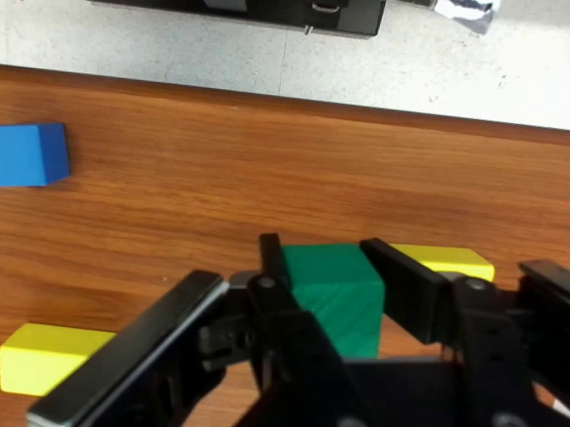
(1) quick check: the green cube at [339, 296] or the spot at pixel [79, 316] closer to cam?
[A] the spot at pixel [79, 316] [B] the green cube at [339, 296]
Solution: [B]
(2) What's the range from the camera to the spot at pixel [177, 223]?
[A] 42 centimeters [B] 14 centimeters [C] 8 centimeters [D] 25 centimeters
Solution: [D]
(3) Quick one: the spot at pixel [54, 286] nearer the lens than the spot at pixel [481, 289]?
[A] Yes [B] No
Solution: [B]
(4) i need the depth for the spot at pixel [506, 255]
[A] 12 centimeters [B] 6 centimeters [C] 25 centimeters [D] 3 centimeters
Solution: [C]
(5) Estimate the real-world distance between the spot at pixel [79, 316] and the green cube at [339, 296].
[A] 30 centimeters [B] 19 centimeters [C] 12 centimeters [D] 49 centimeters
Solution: [B]
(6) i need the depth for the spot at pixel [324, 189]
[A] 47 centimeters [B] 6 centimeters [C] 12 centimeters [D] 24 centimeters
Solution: [D]
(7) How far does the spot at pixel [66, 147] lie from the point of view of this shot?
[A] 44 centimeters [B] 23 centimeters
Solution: [B]
